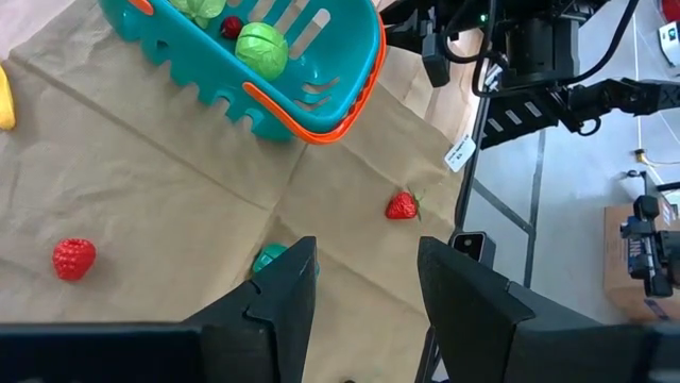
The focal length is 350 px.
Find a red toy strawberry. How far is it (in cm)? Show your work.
Pixel: (74, 254)
Opposite edges: (73, 238), (73, 280)
Size in the image = 280 - 238 = 42 px
True size ≈ 2.7 cm
Depth = focal length · true size / size in the image = 350 · 2.7 / 42 = 22.5 cm
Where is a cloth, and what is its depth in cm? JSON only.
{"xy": [133, 173], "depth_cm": 26.6}
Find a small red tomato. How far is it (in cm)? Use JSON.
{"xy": [232, 25], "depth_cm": 32.8}
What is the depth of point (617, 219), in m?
2.75
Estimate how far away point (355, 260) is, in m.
0.36
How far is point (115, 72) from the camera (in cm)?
27.4
